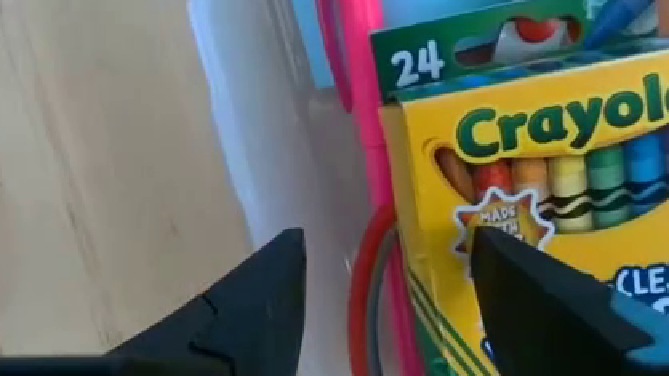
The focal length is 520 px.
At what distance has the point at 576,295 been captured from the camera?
0.243ft

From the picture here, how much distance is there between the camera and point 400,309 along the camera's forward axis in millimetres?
141

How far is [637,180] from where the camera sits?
103mm

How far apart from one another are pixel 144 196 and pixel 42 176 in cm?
3.4

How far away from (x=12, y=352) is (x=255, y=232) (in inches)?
3.71

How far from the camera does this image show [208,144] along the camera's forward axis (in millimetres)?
158

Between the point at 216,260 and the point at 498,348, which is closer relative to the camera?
the point at 498,348

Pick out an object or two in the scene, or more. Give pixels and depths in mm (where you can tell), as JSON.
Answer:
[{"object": "yellow-and-green crayon box", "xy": [580, 191], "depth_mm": 104}, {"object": "pink pen", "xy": [362, 44], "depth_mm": 132}, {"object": "red scissors handle", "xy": [372, 303]}]

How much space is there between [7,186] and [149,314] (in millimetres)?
61

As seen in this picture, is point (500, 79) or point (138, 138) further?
point (138, 138)

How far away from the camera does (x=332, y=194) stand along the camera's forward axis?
0.510 feet

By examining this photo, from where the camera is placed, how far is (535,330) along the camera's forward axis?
0.08 meters

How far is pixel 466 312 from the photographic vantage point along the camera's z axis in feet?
0.36

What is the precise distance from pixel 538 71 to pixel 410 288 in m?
0.06

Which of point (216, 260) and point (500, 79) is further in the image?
point (216, 260)

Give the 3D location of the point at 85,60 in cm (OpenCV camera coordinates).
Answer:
(-7.6, -3.9, 15.8)

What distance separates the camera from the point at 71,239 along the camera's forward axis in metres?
0.17

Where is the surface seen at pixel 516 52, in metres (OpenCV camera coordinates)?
(0.043, -0.032, 0.120)
